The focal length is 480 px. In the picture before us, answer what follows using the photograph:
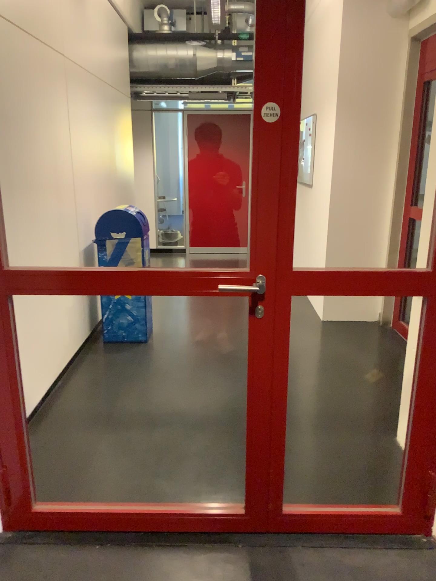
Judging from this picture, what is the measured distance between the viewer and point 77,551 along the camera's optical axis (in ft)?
6.12

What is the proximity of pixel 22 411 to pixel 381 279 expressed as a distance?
142 centimetres

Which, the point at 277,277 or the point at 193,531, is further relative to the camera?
the point at 193,531

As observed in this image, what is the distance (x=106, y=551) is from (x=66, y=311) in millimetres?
1927

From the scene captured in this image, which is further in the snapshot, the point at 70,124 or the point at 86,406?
the point at 70,124

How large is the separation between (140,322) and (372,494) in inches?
92.9

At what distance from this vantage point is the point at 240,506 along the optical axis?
2002 millimetres

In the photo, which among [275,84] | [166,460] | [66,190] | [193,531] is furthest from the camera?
[66,190]

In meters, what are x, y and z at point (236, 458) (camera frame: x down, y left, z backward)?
(0.87, -0.09, -2.46)

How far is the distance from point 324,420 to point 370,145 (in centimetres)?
248

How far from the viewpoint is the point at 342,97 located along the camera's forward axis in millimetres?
4027

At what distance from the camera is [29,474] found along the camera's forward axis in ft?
6.43

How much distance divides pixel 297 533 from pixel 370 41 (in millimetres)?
3714

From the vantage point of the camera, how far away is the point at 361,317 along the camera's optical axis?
4.49 metres

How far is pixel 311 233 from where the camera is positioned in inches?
169

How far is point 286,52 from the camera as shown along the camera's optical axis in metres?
1.48

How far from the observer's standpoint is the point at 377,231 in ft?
14.2

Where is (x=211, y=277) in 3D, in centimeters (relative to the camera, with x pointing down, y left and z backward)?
(-4, 3, -169)

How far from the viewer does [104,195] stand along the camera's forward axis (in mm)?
4488

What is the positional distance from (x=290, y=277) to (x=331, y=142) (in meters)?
2.81

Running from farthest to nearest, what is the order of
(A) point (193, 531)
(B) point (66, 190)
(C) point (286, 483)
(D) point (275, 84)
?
(B) point (66, 190) > (C) point (286, 483) > (A) point (193, 531) > (D) point (275, 84)

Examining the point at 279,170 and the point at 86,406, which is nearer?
the point at 279,170

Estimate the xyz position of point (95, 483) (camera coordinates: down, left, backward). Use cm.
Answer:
(91, 57, -223)
